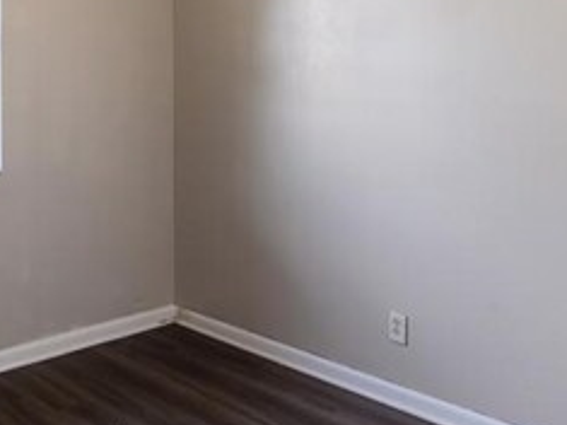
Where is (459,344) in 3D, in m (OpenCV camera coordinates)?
(0.61, 0.47, 3.06)

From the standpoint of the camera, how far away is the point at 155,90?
147 inches

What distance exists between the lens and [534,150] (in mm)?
2791

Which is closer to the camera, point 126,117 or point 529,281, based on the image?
point 529,281

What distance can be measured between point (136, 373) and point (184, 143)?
121cm

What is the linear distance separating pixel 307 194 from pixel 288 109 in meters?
0.39

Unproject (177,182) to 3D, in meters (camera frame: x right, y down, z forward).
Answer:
(-0.58, -0.16, 3.90)

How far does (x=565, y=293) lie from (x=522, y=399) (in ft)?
1.39

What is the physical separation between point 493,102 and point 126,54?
171cm

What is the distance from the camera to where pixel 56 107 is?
10.6 feet

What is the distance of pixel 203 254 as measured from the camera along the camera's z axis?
3839 millimetres

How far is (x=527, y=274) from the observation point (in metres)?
2.87

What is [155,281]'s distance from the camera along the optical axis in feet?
12.8

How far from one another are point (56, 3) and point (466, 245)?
6.59 feet

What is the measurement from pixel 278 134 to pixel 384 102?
0.55 meters

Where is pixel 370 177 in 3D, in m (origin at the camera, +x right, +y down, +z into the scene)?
(0.33, -0.16, 3.19)

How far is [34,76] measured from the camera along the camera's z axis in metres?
3.10

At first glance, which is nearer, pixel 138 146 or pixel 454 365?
pixel 454 365

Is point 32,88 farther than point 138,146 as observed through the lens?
No

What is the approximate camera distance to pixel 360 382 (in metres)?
3.34

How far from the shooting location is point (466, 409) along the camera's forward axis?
3.08m
